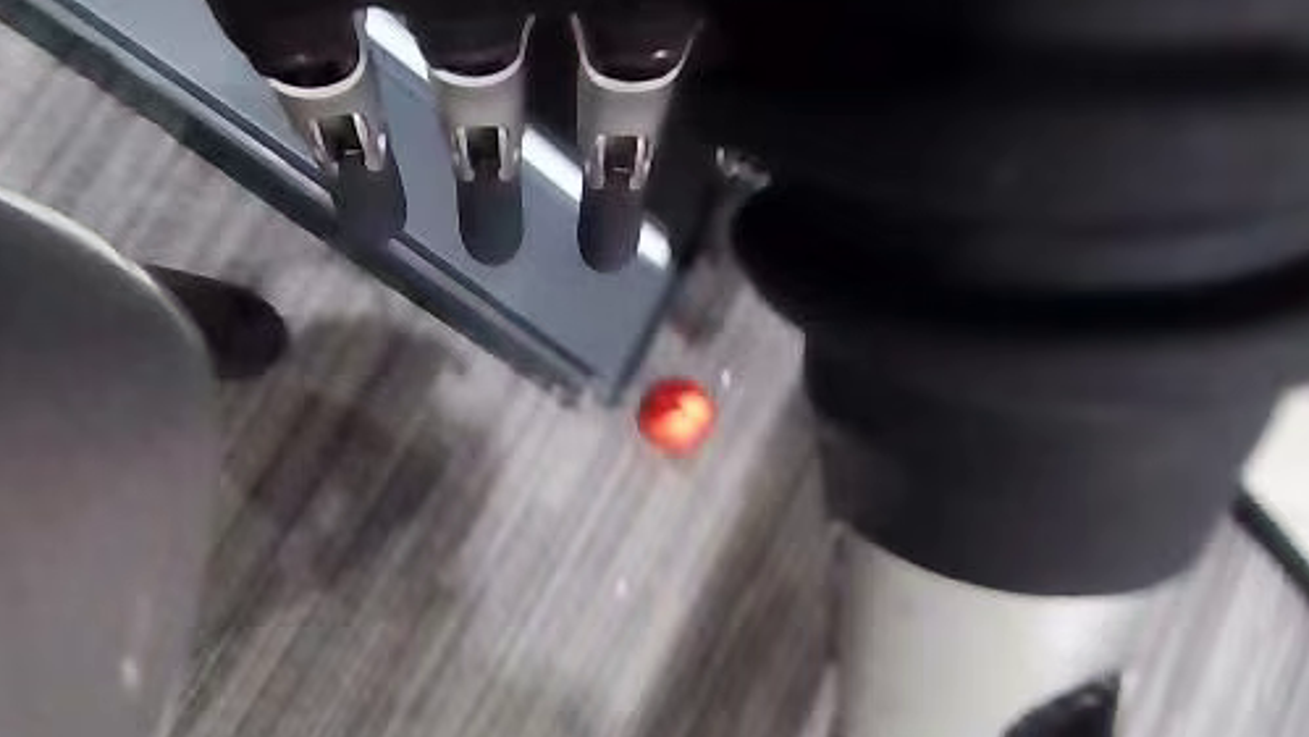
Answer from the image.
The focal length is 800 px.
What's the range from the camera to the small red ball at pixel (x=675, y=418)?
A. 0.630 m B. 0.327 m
A
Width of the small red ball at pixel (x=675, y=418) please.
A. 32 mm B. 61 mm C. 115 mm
B
